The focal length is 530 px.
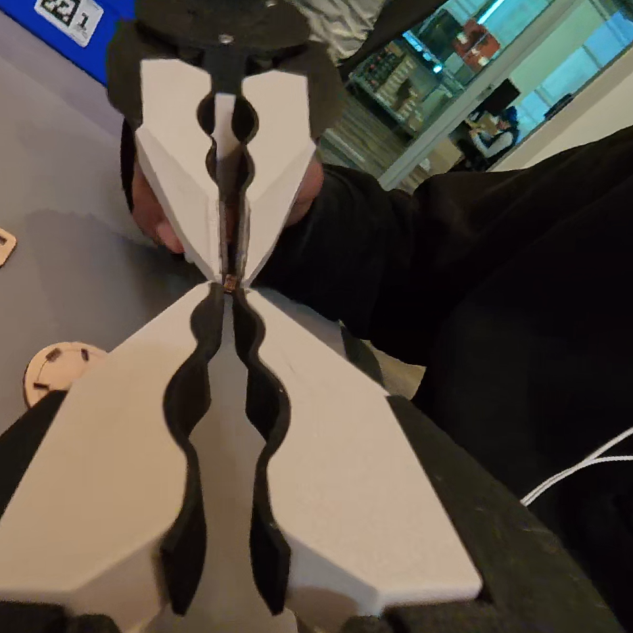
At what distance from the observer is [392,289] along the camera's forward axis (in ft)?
1.403

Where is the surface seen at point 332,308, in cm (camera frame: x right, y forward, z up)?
(0.6, 41.7, 0.4)

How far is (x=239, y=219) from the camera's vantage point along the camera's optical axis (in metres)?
0.157

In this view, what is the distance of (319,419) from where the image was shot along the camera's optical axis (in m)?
0.091

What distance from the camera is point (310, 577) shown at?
6.7 cm

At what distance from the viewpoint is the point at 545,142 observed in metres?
3.081

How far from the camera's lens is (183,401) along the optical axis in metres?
0.095

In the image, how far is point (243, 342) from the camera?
0.415 feet

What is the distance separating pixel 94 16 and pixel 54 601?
41.8 centimetres

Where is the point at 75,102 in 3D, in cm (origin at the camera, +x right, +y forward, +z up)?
(-17.1, 35.4, 14.7)

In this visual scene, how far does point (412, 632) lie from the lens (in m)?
0.061

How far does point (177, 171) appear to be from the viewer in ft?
0.530

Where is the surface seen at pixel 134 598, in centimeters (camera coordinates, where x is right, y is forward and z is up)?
(-2.4, 6.2, -3.6)
